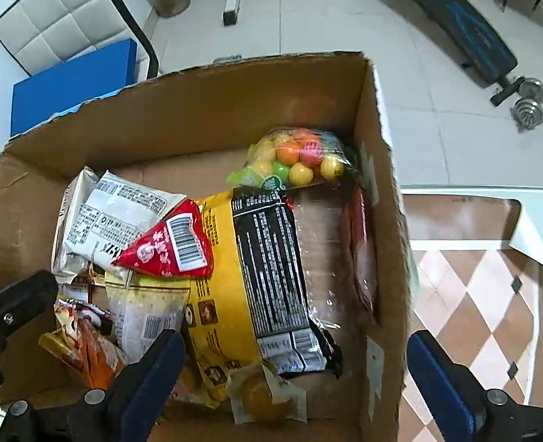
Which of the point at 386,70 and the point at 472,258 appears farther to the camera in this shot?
the point at 386,70

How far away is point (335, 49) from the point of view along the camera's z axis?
113.6cm

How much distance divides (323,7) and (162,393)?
1575 mm

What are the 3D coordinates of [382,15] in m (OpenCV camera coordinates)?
(0.497, -0.991, 1.140)

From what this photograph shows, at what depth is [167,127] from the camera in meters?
0.245

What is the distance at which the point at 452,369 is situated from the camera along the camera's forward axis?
0.237 ft

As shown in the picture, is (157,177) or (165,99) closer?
(165,99)

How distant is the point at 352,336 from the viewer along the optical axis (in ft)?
0.749

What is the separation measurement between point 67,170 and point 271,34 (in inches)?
47.53

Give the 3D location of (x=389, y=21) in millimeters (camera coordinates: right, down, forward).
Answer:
(524, -947, 1128)

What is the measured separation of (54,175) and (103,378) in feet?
0.803

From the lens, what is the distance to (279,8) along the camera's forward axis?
1224 mm

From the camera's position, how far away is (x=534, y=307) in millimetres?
204

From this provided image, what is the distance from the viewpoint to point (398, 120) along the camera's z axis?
1041 millimetres

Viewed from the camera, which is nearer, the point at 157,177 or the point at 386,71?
the point at 157,177

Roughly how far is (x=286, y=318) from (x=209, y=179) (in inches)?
5.82

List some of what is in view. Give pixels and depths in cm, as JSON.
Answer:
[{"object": "open cardboard box", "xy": [385, 231], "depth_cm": 16.0}, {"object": "barcode", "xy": [115, 221], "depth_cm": 23.4}, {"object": "brown cracker packet", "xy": [363, 245], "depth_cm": 18.7}, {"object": "brown checked mat", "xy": [484, 309], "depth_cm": 21.6}]

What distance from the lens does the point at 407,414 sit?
0.212 meters
